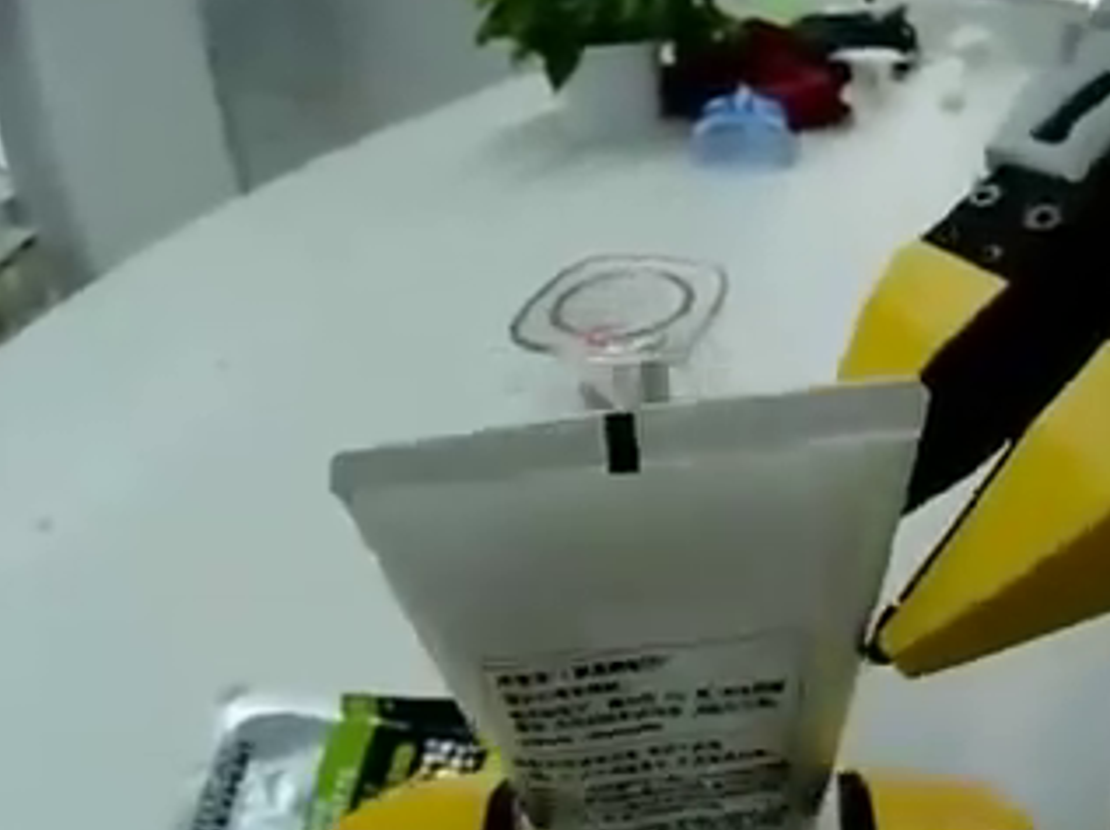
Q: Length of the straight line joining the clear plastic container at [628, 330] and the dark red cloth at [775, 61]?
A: 89.3 centimeters
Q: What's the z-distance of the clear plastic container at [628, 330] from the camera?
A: 13.6 centimeters
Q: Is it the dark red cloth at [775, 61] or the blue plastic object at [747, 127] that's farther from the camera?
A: the dark red cloth
